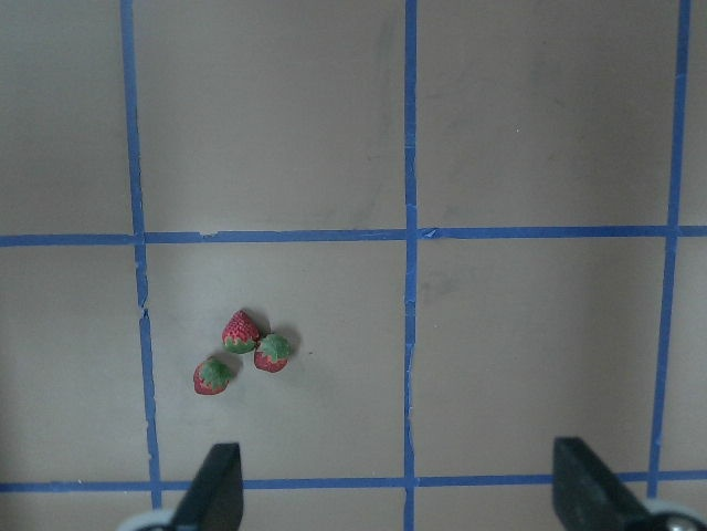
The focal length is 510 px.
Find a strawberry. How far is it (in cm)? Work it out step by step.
Position in the image: (241, 334)
Edge pixels: (227, 323), (253, 349)
Apparent size = √((253 − 227)² + (349 − 323)²) = 37 px
Real size ≈ 3.2 cm
Depth = focal length × real size ÷ apparent size = 510 × 3.2 ÷ 37 = 44.1 cm
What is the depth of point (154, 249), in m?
0.461
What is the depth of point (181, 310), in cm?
47.0
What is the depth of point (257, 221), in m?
0.460
